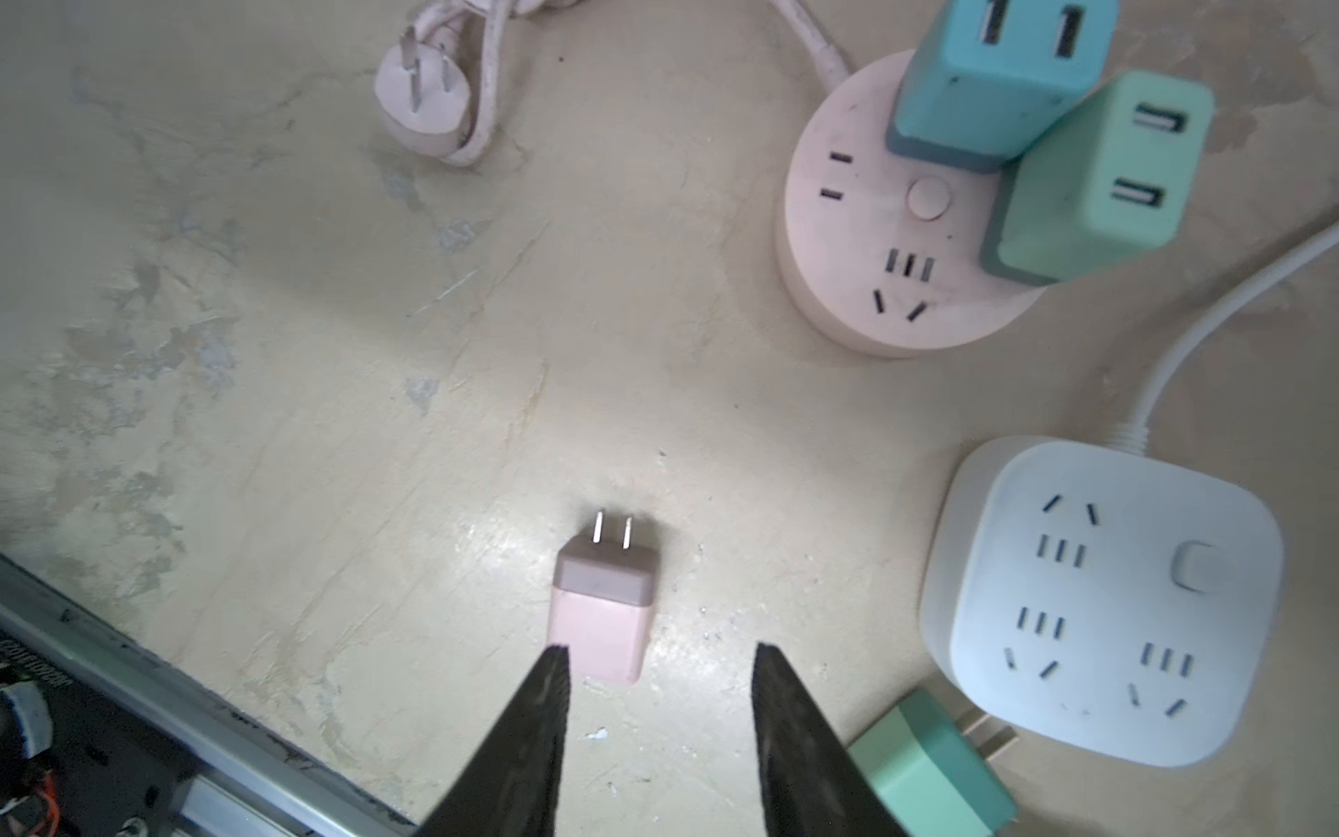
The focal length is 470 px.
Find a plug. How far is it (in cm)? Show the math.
Pixel: (607, 570)
Endpoints: (553, 588), (653, 602)
Apparent size = √((653 − 553)² + (602 − 588)²) = 101 px
Physical size ≈ 4.0 cm
Distance = focal length × physical size / apparent size = 470 × 4.0 / 101 = 18.6 cm
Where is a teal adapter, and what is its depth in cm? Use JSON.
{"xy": [1095, 193], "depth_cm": 12.1}
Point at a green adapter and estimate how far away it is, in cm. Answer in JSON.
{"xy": [941, 792], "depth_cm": 17.2}
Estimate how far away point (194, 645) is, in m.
0.236
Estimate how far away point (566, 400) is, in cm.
21.3
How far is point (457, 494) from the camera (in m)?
0.220
